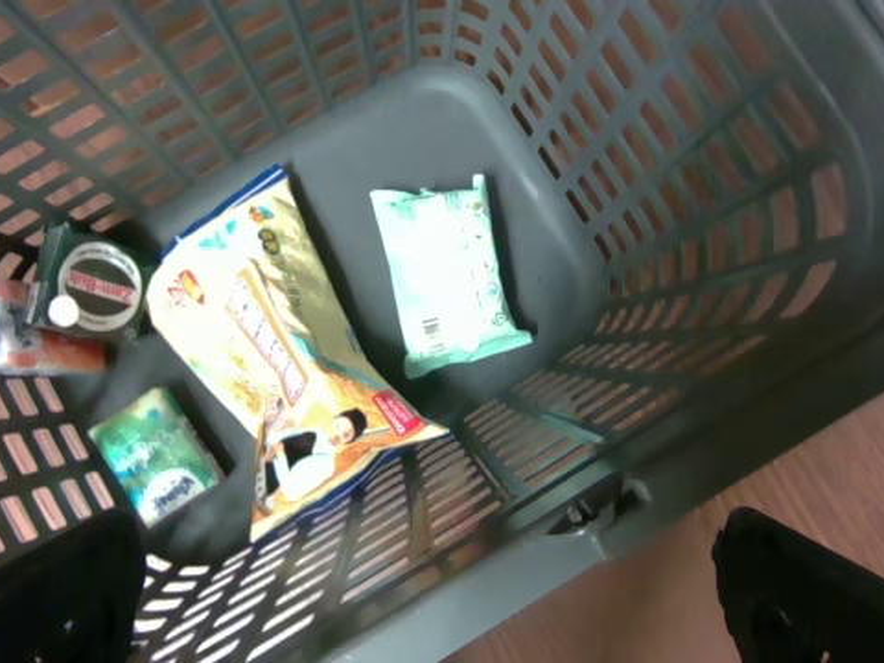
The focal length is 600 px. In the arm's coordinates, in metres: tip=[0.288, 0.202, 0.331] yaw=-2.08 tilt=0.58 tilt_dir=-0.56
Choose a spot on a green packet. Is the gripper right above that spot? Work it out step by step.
Green packet: pixel (159, 461)
Spot straight below the gripper: (407, 446)
Gap right in the image ≈ -0.155 m
Gap up in the image ≈ -0.013 m
Image right, in the arm's axes = (cos(yaw), sin(yaw)) = (cos(-2.08), sin(-2.08)) = (-0.487, -0.873)
Image up, in the arm's axes = (-sin(yaw), cos(yaw)) = (0.873, -0.487)
Move = gap right * image right + gap up * image up = -0.155 * (-0.487, -0.873) + (-0.013) * (0.873, -0.487) = (0.064, 0.142) m
Goal = tip + move = (0.288, 0.202) + (0.064, 0.142) = (0.352, 0.344) m
Length of the move = sqrt(0.064^2 + 0.142^2) = 0.156 m
Lined up (within 0.02 m)? 0.156 >= 0.02, so no
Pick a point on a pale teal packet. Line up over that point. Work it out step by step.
Pale teal packet: pixel (459, 328)
Spot straight below the gripper: (407, 446)
Gap right in the image ≈ 0.033 m
Gap up in the image ≈ 0.072 m
Image right, in the arm's axes = (cos(yaw), sin(yaw)) = (cos(-2.08), sin(-2.08)) = (-0.487, -0.873)
Image up, in the arm's axes = (-sin(yaw), cos(yaw)) = (0.873, -0.487)
Move = gap right * image right + gap up * image up = 0.033 * (-0.487, -0.873) + 0.072 * (0.873, -0.487) = (0.047, -0.064) m
Goal = tip + move = (0.288, 0.202) + (0.047, -0.064) = (0.335, 0.138) m
Length of the move = sqrt(0.047^2 + (-0.064)^2) = 0.079 m
Lined up already (within 0.02 m)? 0.079 >= 0.02, so no
